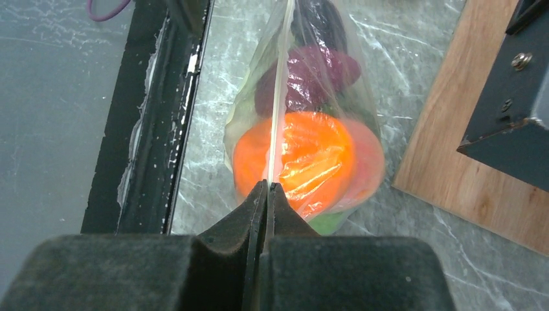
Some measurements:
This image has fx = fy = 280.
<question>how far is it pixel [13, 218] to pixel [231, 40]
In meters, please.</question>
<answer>0.404</answer>
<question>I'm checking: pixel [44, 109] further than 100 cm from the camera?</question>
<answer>No</answer>
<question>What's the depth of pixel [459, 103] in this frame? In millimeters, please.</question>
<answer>384</answer>
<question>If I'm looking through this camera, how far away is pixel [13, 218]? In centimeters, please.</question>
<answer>39.2</answer>
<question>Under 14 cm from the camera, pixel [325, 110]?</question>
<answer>No</answer>
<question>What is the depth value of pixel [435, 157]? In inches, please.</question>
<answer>14.6</answer>
